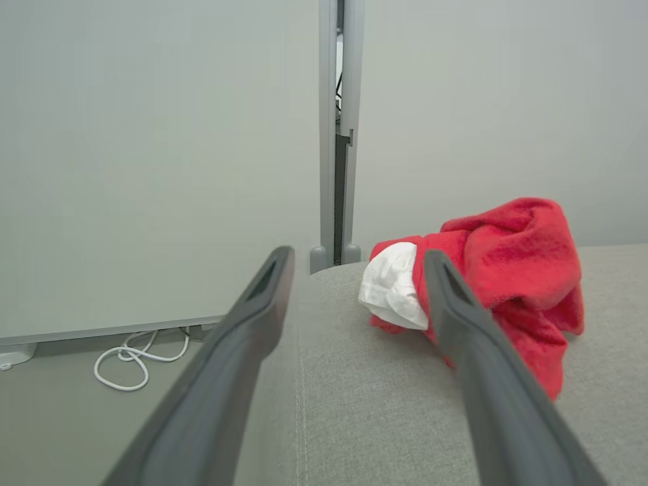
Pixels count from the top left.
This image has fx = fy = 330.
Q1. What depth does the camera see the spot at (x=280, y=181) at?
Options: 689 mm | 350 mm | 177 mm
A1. 689 mm

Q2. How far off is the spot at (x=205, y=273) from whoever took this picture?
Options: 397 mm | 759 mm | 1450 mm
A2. 759 mm

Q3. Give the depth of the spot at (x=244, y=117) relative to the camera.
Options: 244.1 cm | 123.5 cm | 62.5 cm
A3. 62.5 cm

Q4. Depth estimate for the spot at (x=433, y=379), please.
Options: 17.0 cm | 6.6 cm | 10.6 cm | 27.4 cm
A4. 27.4 cm

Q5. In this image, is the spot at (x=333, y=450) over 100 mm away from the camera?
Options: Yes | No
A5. Yes

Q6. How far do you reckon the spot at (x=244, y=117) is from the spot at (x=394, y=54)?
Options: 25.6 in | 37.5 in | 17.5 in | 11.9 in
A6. 11.9 in

